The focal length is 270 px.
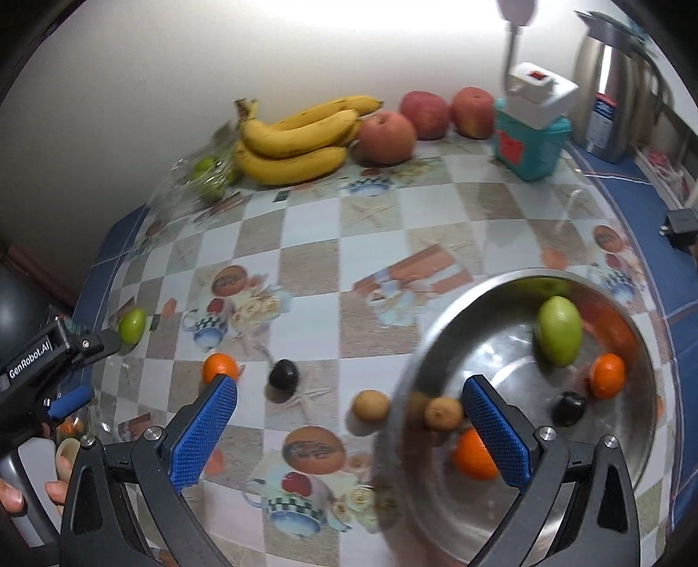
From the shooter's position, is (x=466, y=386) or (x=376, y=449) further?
(x=376, y=449)

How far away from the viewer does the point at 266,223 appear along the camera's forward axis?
30.9 centimetres

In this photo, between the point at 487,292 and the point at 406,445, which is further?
the point at 487,292

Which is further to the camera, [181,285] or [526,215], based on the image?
[181,285]

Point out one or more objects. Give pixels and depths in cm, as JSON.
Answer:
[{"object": "small brown fruit", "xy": [370, 404], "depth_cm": 17.3}, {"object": "steel bowl", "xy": [441, 515], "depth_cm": 13.4}, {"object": "dark plum", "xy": [284, 374], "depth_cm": 20.2}]

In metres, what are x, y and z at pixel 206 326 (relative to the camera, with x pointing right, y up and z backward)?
(-0.157, -0.029, -0.268)

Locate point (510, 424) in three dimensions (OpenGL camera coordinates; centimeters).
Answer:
(5.4, -4.1, -6.9)

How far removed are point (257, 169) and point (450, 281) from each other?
11.46 inches

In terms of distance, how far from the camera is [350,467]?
0.572 feet

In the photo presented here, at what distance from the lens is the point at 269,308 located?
25.6 centimetres

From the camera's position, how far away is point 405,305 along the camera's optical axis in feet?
0.73

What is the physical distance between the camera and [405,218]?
0.26m

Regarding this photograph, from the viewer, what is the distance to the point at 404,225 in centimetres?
25.9

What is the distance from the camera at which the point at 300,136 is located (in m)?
0.29

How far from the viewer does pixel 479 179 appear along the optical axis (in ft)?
0.87

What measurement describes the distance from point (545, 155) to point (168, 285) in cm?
51.4

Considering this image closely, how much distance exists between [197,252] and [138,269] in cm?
16.0

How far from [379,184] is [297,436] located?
27.8 centimetres
